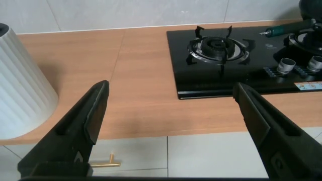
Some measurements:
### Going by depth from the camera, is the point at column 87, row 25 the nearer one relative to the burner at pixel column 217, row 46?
No.

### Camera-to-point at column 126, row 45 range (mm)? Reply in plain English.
About 629 mm from the camera.

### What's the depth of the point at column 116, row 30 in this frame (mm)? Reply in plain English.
Roughly 723 mm from the viewpoint.

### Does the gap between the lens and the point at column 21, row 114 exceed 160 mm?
Yes.

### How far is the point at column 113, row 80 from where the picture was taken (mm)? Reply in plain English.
487 mm from the camera.

